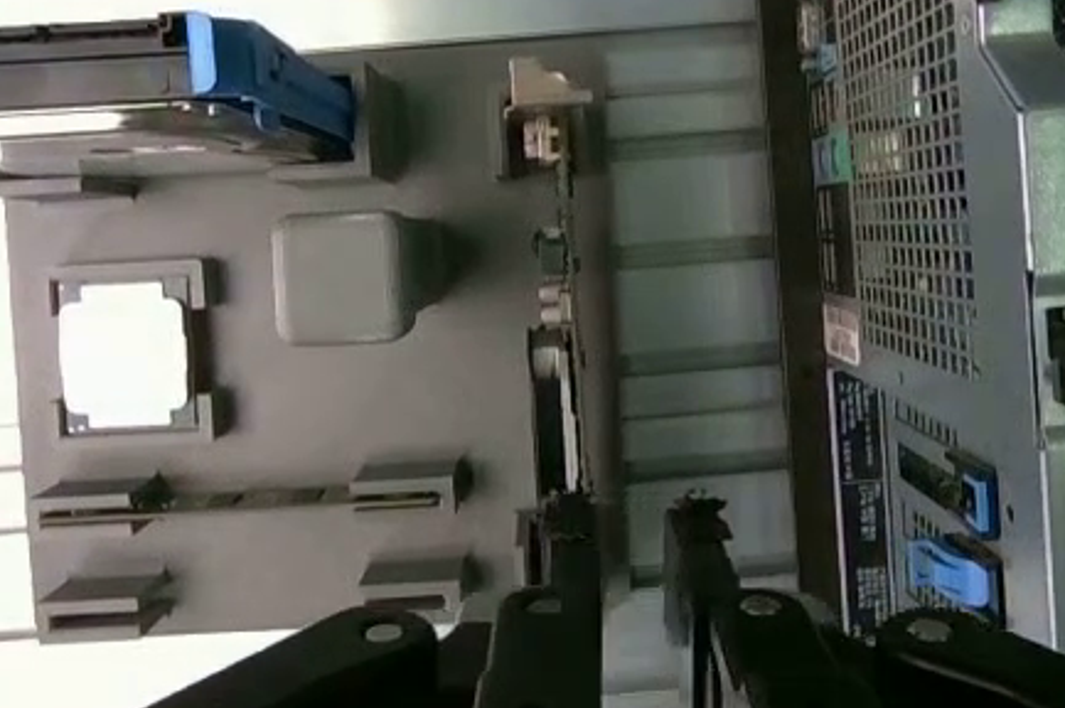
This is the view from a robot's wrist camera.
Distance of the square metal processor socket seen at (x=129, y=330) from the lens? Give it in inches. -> 13.2in
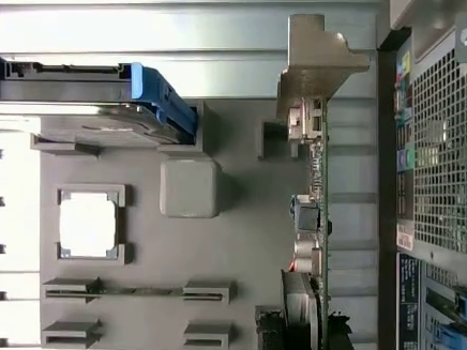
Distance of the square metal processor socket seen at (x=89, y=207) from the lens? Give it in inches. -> 13.0in
